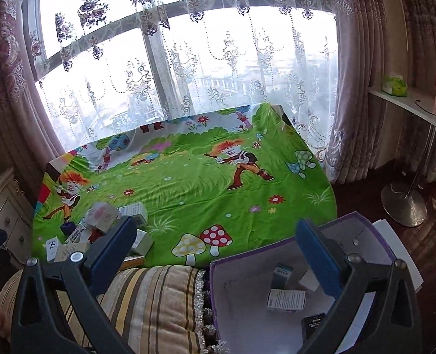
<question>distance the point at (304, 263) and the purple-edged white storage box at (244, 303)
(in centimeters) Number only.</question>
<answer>14.1</answer>
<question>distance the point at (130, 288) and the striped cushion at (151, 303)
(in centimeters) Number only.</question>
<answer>4.4</answer>
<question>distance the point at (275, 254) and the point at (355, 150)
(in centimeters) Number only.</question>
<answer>94.0</answer>
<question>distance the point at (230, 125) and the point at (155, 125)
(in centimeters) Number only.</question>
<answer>32.7</answer>
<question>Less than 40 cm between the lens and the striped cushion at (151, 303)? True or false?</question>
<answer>true</answer>
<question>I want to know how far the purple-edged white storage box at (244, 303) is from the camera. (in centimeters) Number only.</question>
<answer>31.7</answer>
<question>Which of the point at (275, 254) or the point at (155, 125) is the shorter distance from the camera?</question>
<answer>point at (275, 254)</answer>
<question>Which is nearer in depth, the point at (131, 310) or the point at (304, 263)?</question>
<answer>point at (131, 310)</answer>
